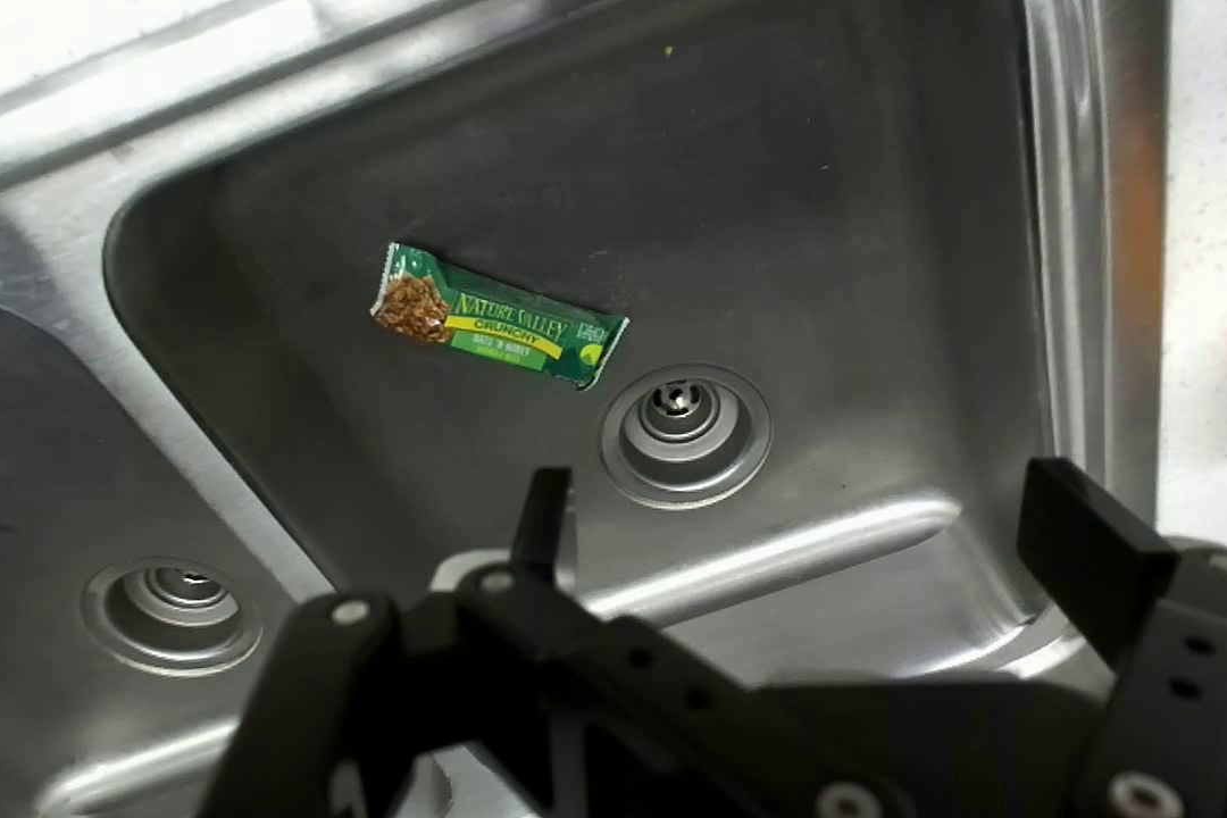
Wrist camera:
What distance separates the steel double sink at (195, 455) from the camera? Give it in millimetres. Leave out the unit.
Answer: 356
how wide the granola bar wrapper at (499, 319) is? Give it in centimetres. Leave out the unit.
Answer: 4.3
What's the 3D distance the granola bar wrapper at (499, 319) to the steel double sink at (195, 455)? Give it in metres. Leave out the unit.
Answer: 0.164
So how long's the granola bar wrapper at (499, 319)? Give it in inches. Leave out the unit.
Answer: 5.1
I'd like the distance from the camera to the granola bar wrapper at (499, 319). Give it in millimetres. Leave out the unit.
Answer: 453
